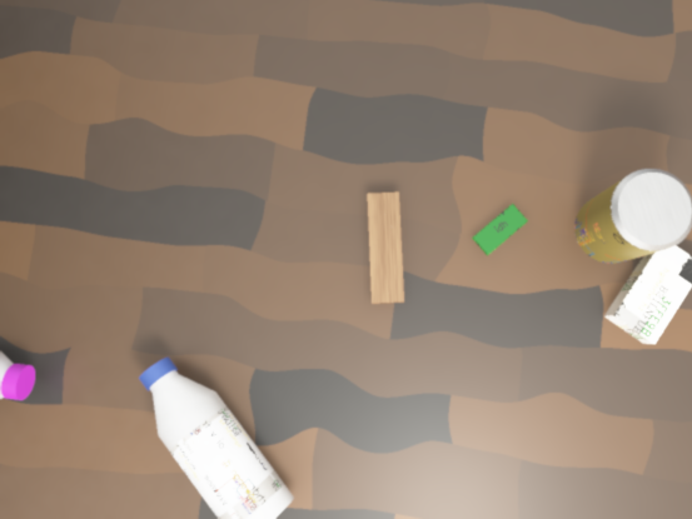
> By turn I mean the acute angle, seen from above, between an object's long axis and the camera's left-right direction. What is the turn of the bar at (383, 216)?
88°
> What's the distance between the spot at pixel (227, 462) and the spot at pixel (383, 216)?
0.252 metres
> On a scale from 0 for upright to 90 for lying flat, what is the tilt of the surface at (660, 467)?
90°
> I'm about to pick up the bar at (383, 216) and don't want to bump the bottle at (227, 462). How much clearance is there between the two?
0.157 metres
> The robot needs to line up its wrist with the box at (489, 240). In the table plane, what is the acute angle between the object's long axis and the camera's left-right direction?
40°
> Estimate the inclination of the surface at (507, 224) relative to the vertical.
90°
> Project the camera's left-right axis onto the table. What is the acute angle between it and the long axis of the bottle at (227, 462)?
52°
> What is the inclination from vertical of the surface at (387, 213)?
90°
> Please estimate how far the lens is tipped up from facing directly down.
7°
